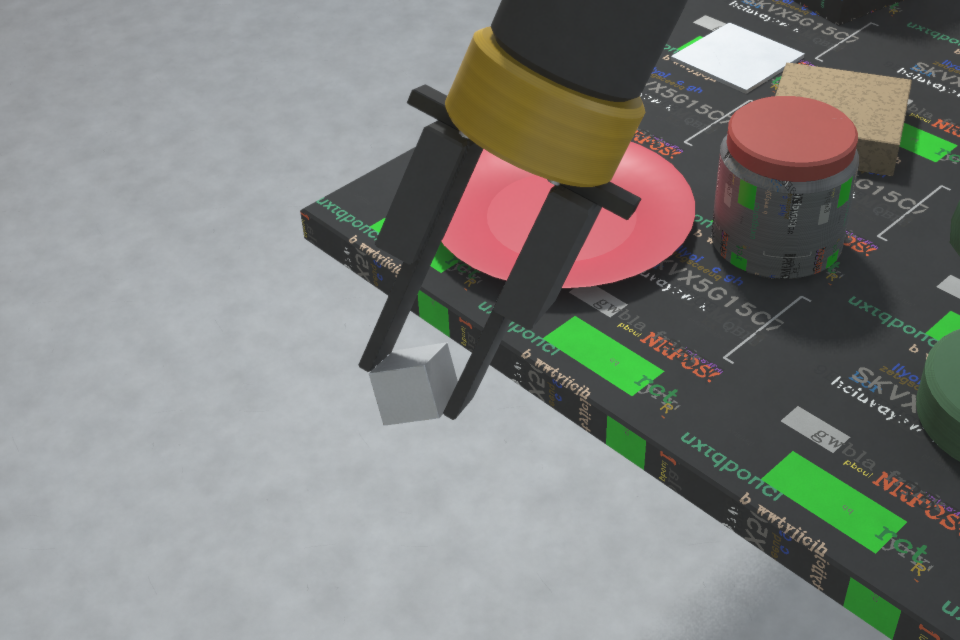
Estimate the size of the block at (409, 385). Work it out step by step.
Actual span ≈ 3.3 cm
Opposite edges: (374, 391), (456, 378)
Apparent span = √((456 − 374)² + (391 − 378)²) = 83 px
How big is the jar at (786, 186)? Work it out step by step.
Actual span ≈ 12.2 cm
Opposite edges: (776, 278), (796, 96)
Apparent span = √((796 − 776)² + (278 − 96)²) = 183 px
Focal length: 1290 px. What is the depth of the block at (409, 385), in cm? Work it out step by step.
Depth = focal length × actual span ÷ apparent span = 1290 × 3.3 ÷ 83 = 51.3 cm
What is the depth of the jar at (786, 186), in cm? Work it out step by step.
Depth = focal length × actual span ÷ apparent span = 1290 × 12.2 ÷ 183 = 86.0 cm
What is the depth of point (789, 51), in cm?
108.4
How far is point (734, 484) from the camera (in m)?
0.733
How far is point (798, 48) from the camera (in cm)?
109.5
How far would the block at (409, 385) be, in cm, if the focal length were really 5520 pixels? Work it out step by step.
Depth = focal length × actual span ÷ apparent span = 5520 × 3.3 ÷ 83 = 219.5 cm
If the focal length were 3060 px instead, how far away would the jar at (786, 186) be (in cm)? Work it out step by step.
Depth = focal length × actual span ÷ apparent span = 3060 × 12.2 ÷ 183 = 204.0 cm
